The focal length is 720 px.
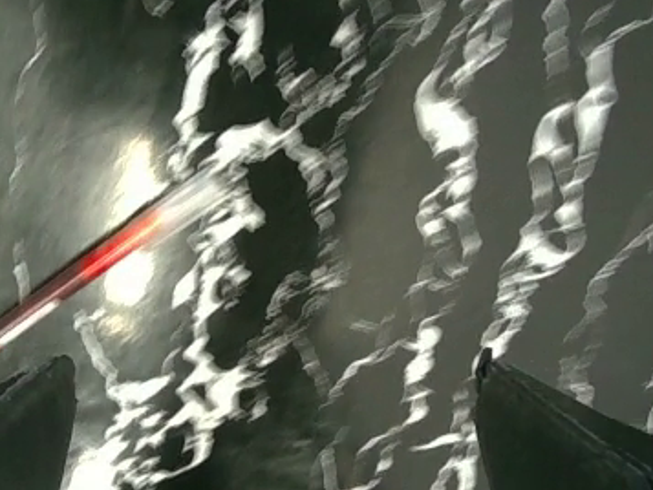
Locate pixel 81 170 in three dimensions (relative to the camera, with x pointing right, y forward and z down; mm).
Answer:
(-97, 278, -29)

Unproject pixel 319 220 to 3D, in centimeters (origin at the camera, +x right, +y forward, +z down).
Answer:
(-0.4, 30.4, -1.0)

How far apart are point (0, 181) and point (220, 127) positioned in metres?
0.089

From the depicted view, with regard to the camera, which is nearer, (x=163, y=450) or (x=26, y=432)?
(x=26, y=432)

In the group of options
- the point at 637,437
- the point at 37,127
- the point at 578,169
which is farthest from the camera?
the point at 578,169

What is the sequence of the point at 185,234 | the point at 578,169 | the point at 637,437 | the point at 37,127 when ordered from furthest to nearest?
1. the point at 578,169
2. the point at 185,234
3. the point at 37,127
4. the point at 637,437

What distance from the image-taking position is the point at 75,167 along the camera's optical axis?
0.277 metres

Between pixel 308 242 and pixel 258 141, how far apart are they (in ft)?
0.159

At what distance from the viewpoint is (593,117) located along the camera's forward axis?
308mm

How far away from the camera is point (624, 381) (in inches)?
14.38

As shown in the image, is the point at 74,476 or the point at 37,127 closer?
the point at 37,127

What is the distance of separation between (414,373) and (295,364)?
5.8 cm

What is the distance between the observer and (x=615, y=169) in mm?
319

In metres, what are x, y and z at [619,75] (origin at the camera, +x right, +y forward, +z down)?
(0.119, 0.303, -0.069)

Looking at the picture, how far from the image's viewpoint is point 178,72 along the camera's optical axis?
27.1cm

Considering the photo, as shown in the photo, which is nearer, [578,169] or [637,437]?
[637,437]

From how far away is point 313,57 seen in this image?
0.278 m

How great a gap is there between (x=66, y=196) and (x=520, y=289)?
203 millimetres

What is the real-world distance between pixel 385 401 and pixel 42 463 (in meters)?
0.237

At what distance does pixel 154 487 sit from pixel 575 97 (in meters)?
0.260

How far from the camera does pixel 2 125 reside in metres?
0.266

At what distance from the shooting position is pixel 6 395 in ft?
0.373

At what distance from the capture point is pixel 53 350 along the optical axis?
304mm
